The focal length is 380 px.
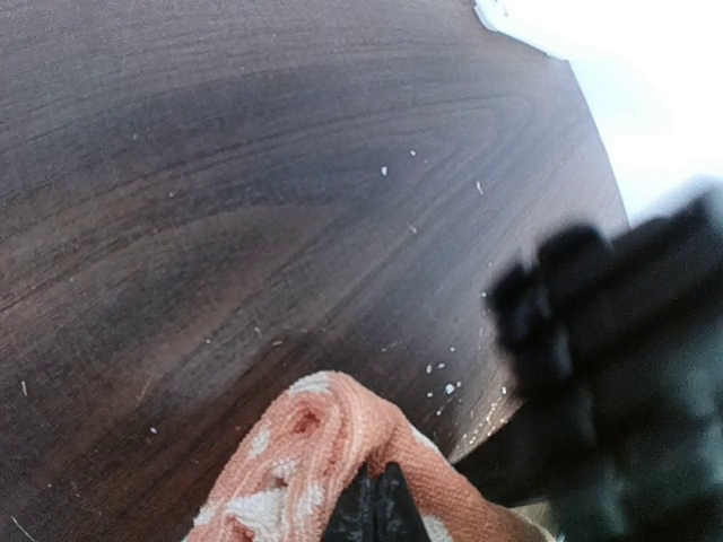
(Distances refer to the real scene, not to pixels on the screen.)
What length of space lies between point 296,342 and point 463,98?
0.164m

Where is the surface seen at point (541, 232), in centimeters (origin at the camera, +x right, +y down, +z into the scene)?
(11.1, -3.3, 22.9)

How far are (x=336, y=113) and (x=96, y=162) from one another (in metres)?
0.084

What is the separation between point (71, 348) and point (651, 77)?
0.614 meters

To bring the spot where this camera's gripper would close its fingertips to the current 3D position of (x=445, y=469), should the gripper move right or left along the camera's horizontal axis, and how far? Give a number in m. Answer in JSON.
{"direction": "right", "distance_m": 0.020}

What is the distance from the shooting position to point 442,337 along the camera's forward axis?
0.150 metres

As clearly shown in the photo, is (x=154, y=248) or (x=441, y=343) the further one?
(x=441, y=343)

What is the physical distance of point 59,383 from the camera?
0.065 meters

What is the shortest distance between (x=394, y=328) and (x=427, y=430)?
0.143ft

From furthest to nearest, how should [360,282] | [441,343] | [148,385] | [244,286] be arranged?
[441,343] > [360,282] > [244,286] > [148,385]

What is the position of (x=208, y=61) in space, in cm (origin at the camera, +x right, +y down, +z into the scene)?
(-5.1, -7.0, 9.9)

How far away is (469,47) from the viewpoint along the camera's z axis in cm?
21.2

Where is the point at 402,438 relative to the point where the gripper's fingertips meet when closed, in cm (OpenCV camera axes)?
(0.7, -1.2, 0.2)

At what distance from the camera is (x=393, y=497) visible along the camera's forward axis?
0.241 ft

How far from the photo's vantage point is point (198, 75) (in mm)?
97

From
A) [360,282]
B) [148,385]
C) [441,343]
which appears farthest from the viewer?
[441,343]

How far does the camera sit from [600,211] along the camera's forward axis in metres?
0.347

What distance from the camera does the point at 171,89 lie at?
0.091 m

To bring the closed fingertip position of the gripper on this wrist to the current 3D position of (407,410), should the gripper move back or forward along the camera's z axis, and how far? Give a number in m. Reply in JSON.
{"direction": "forward", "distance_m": 0.040}

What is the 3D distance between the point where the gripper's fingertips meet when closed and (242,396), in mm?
42

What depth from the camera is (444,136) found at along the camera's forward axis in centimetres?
17.3

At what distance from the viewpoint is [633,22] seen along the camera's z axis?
346mm

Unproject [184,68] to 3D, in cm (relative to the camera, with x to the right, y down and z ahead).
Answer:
(-5.7, -6.5, 9.4)

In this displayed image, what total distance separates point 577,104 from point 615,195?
0.129 meters

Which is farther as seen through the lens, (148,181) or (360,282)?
(360,282)

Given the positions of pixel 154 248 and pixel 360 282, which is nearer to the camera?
pixel 154 248

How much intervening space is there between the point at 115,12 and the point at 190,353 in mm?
107
